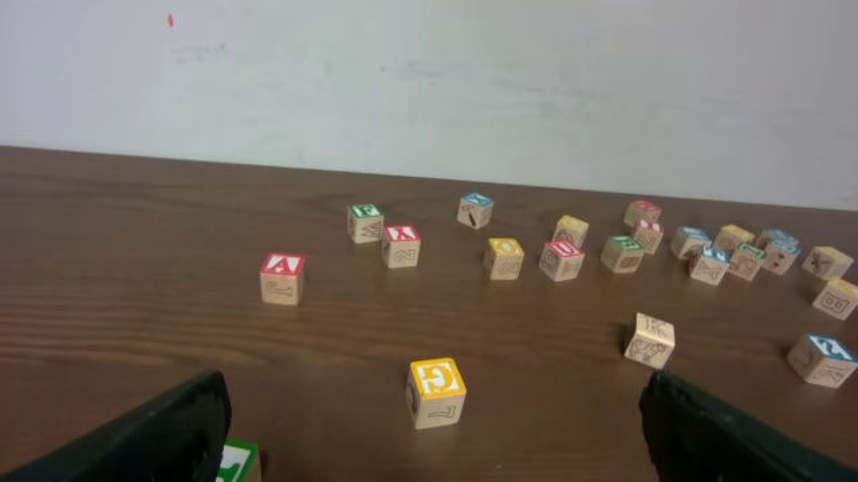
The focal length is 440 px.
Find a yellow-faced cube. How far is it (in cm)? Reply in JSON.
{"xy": [436, 392], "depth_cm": 26.8}
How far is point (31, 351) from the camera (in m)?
0.287
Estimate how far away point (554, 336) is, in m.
0.373
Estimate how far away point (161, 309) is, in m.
0.336
